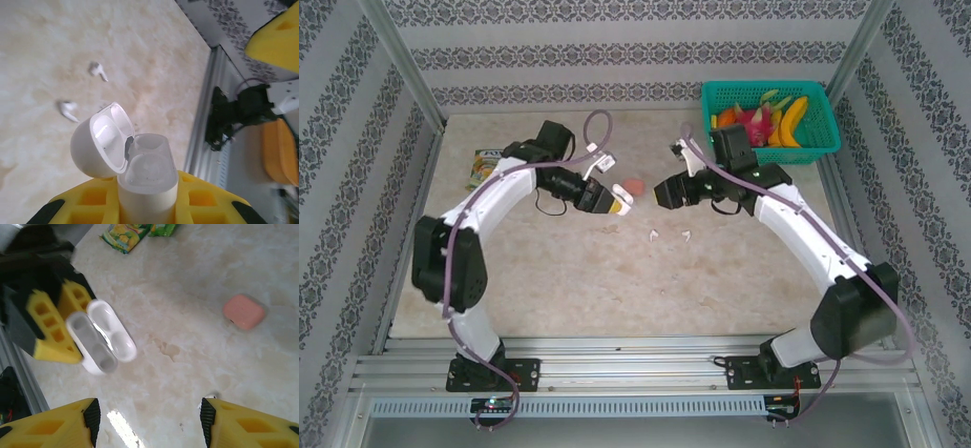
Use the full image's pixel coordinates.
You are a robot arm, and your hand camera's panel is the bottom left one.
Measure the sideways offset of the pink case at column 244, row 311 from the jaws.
right: 0.150 meters
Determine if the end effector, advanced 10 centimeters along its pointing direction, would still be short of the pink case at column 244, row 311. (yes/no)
yes
